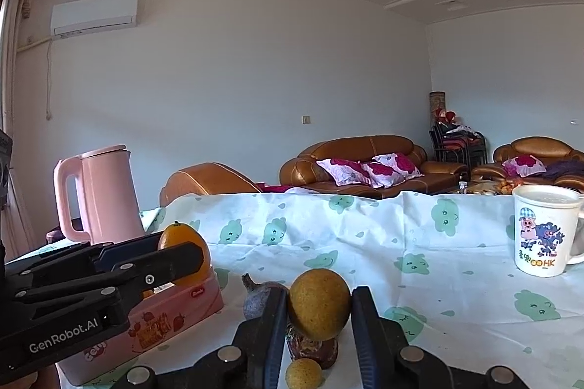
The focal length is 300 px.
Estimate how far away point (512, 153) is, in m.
3.29
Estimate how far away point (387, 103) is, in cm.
379.7
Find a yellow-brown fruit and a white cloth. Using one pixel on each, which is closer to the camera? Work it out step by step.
Yellow-brown fruit: at (319, 308), depth ≈ 10.9 cm
White cloth: at (462, 313), depth ≈ 25.6 cm
Depths: 10.9 < 25.6
Answer: yellow-brown fruit
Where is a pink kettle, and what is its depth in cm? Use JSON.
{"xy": [103, 174], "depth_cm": 47.7}
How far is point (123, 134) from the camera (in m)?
2.08
